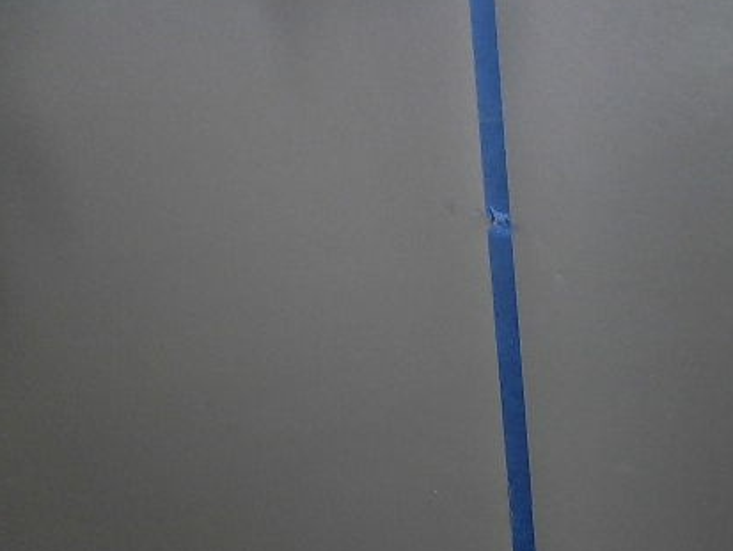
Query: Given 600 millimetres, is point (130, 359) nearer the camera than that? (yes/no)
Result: yes
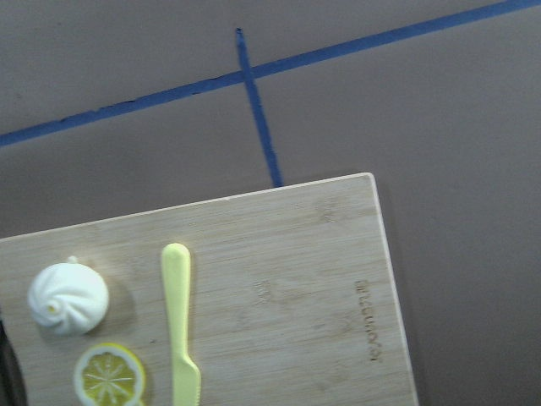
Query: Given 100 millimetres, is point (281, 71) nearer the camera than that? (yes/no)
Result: no
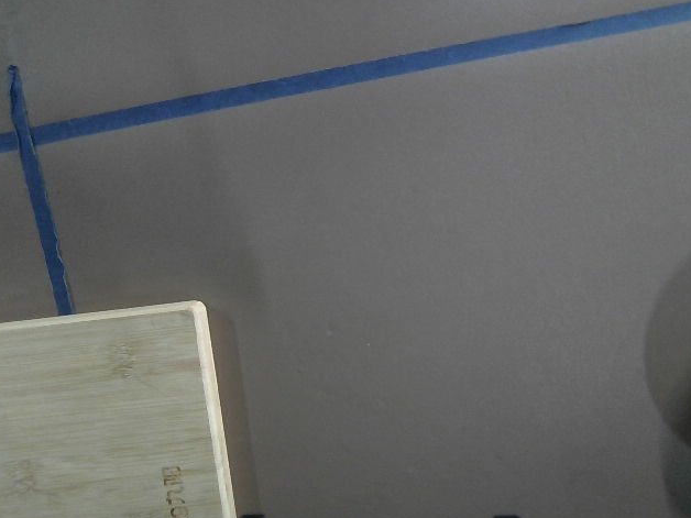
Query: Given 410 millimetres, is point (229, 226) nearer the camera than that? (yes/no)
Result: yes
